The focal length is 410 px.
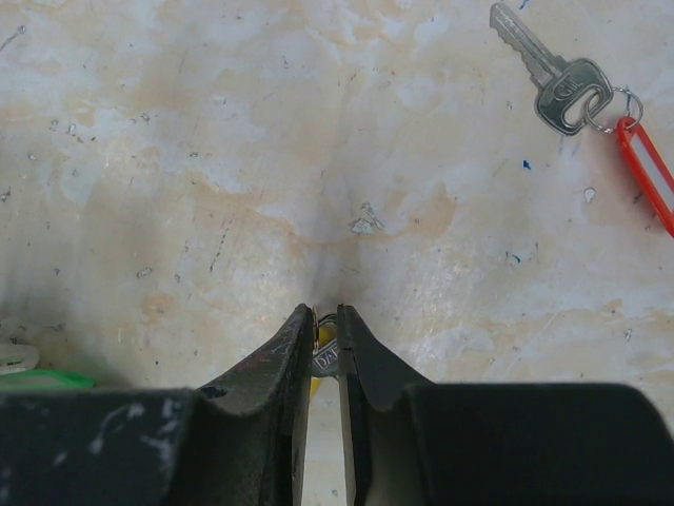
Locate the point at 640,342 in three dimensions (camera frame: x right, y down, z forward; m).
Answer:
(0.117, 0.033, 0.157)

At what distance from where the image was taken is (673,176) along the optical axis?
14.7cm

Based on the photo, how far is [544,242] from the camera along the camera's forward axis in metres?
0.153

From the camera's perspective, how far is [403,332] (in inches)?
6.26

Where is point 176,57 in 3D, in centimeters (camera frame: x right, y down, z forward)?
(-5.8, -7.2, 14.7)

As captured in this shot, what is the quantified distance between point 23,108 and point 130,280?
0.074 meters

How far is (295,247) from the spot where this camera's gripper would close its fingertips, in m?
0.027

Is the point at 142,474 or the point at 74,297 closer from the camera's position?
the point at 142,474

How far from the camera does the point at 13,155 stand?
0.154m

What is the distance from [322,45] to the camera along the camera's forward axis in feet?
0.478

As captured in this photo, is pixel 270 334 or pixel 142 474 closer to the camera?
pixel 142 474

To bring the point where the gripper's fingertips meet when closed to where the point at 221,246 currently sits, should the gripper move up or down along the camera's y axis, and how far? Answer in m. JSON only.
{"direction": "up", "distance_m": 0.024}

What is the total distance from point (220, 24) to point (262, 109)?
33 mm

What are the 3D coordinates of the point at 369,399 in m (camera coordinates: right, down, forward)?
(0.005, 0.023, 0.066)

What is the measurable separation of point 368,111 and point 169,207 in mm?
82

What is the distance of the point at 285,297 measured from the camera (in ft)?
0.520

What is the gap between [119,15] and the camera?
146 millimetres

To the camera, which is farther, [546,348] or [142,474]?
[546,348]

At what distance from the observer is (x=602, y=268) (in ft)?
0.504

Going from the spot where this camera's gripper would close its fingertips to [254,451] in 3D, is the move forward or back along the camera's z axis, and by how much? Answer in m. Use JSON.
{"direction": "back", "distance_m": 0.098}

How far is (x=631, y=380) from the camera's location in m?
0.159

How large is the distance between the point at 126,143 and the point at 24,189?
1.74 inches

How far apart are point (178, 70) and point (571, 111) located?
0.465ft

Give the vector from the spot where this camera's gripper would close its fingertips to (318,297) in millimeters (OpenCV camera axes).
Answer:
(-3, -4, 9)

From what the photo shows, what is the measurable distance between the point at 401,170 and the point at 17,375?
0.496ft
